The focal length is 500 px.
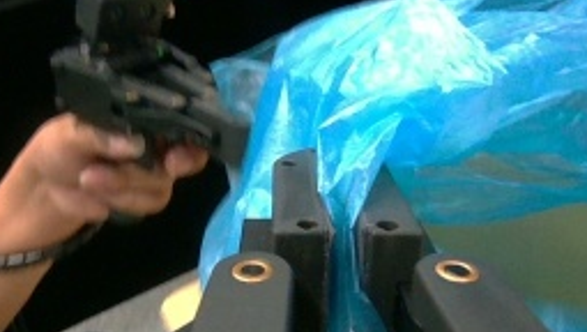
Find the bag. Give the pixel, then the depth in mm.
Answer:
(500, 68), 108 mm

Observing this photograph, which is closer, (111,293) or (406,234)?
(406,234)

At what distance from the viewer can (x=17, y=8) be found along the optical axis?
0.995 m

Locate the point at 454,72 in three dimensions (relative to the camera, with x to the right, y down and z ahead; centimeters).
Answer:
(3.4, -2.0, 10.7)

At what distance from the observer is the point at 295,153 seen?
0.117 metres

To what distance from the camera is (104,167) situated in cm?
30.2

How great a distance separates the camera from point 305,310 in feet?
0.269

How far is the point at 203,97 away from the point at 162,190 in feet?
0.285

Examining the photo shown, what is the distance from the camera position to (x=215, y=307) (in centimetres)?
6.4

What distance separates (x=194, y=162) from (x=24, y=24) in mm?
928

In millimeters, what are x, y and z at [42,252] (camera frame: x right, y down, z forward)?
(-181, 62, 353)

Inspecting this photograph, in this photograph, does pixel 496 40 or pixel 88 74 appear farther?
pixel 88 74

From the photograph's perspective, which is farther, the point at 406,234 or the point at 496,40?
the point at 496,40

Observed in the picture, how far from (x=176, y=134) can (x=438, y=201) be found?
0.480 feet

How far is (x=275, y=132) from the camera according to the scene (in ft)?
0.461

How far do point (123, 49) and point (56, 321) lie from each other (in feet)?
4.367

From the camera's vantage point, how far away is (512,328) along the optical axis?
6.1 cm

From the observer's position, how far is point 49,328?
1.371 metres
